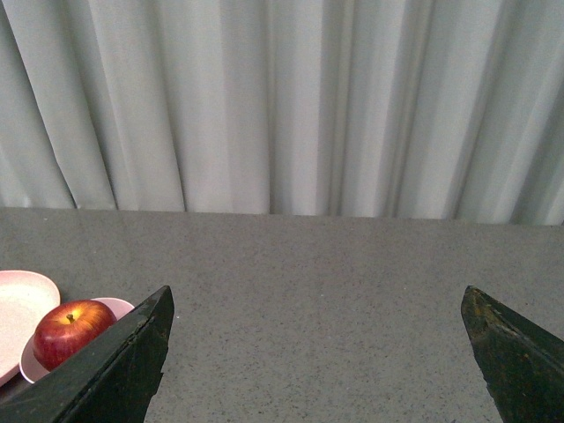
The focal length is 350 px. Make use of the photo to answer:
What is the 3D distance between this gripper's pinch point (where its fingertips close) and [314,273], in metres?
0.460

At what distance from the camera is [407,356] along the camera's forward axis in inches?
16.52

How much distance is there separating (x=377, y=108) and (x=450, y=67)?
0.435 ft

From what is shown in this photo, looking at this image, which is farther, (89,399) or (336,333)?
(336,333)

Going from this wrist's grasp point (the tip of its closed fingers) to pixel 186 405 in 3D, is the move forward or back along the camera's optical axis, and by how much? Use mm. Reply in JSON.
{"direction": "forward", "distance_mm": 268}

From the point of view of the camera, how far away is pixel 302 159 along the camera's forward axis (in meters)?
0.665

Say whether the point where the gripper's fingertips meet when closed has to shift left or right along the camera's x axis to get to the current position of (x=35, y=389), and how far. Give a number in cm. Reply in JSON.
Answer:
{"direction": "left", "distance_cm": 5.2}

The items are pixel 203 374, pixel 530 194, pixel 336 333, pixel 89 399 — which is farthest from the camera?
pixel 530 194

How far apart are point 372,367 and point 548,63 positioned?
1.792 feet

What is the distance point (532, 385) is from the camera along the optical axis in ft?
0.245

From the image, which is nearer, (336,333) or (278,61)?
(336,333)

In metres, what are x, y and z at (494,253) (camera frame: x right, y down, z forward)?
(0.367, 0.065, 0.602)

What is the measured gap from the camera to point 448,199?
700 mm

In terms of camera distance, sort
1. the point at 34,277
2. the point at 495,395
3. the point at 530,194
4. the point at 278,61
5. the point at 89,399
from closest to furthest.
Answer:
1. the point at 89,399
2. the point at 495,395
3. the point at 34,277
4. the point at 278,61
5. the point at 530,194

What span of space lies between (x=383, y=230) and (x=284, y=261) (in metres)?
0.213

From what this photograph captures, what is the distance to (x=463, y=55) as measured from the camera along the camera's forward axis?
561 millimetres

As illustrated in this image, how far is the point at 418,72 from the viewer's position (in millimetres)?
612

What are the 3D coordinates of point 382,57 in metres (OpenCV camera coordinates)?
(0.165, -0.259, 0.573)

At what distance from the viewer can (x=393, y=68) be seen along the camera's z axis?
57.4 cm

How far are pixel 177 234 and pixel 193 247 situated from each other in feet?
0.179

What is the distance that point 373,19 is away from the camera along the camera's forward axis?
0.553m

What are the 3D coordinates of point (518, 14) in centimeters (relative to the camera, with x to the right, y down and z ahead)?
(37.5, -32.0, 55.3)

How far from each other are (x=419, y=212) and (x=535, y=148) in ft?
0.755

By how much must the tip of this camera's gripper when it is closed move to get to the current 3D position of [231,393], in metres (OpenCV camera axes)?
(-0.064, 0.171, 0.280)

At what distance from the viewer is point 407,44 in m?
0.561

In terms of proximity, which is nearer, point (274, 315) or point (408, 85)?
point (274, 315)

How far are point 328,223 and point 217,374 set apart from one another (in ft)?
1.220
